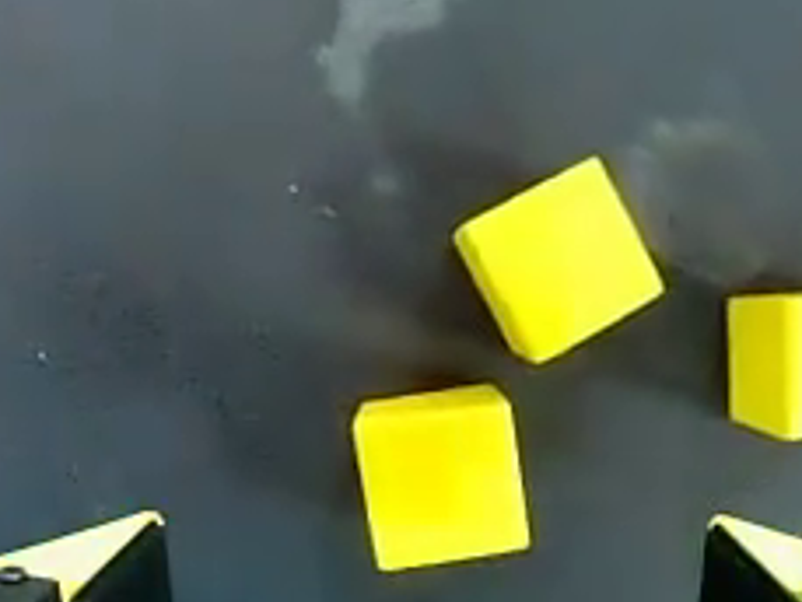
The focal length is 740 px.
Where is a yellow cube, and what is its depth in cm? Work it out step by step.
Position in the image: (558, 260)
Edge pixels: (488, 301), (630, 225)
Apparent size = sqrt((630 - 488)^2 + (301 - 225)^2) = 161 px
Real size ≈ 3.1 cm
Distance from the camera = focal length * real size / apparent size = 740 * 3.1 / 161 = 14.2 cm
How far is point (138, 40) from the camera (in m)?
0.162
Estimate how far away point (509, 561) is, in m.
0.164
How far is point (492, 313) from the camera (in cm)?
16.6
